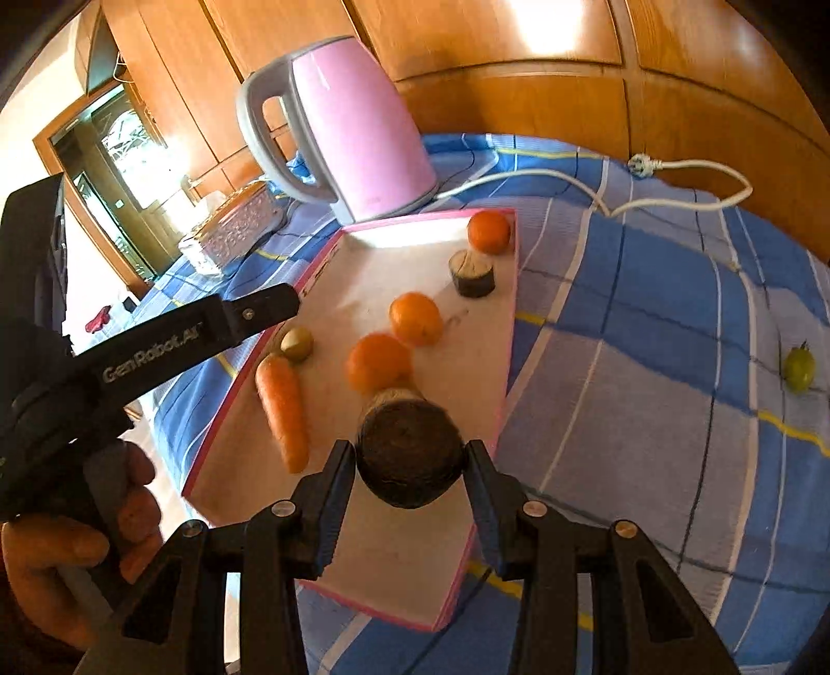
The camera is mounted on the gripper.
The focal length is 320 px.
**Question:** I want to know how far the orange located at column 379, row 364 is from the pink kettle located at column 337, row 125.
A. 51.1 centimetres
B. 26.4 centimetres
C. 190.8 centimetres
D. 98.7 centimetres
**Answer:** B.

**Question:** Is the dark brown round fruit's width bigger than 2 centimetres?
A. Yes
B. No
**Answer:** A.

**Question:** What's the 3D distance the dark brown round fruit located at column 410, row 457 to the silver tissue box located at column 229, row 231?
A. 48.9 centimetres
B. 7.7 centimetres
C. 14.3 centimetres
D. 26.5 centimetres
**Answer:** A.

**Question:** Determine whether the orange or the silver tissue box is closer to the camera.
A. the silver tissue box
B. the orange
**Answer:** B.

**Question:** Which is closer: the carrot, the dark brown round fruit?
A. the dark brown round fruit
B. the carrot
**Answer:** A.

